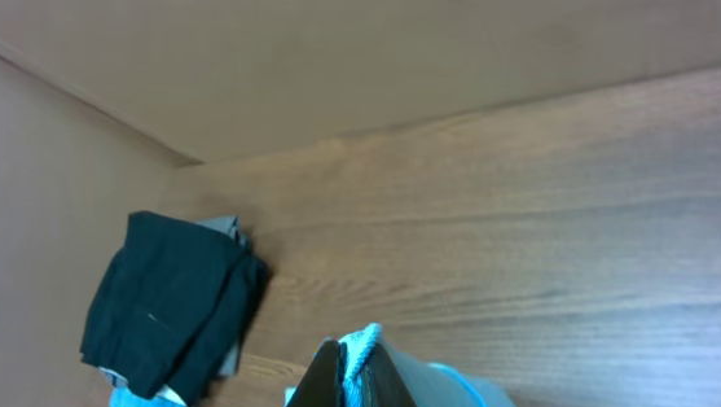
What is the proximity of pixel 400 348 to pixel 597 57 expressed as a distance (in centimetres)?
41.2

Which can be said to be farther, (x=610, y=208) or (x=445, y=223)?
(x=445, y=223)

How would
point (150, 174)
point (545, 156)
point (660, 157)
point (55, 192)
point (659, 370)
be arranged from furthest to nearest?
point (150, 174) > point (55, 192) > point (545, 156) > point (660, 157) > point (659, 370)

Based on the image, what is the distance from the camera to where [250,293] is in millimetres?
628

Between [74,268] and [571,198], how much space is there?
34.25 inches

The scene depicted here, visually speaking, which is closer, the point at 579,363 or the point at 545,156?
the point at 579,363

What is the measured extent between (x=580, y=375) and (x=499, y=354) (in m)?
0.079

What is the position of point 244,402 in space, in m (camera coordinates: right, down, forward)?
(-0.169, 0.289, 0.599)

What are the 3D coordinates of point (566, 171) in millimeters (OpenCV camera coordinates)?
(243, -37, 502)

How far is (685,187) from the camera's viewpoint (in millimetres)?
430

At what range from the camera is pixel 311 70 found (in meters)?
0.594

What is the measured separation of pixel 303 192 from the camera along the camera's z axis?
2.394ft

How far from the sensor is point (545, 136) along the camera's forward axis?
0.535m

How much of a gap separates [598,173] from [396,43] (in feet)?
0.925

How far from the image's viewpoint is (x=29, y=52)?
0.662 metres

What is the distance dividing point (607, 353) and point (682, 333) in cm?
6.4

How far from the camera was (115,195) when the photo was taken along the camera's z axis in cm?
87.7

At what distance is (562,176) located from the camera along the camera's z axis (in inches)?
19.73

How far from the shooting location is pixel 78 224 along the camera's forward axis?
0.811 m

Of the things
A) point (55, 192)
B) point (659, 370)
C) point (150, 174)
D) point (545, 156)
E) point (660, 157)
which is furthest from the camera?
point (150, 174)

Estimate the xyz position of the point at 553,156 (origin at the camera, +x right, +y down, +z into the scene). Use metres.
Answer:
(0.236, -0.058, 0.519)

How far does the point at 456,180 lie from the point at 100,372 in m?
0.784

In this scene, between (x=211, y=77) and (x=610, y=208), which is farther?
(x=211, y=77)
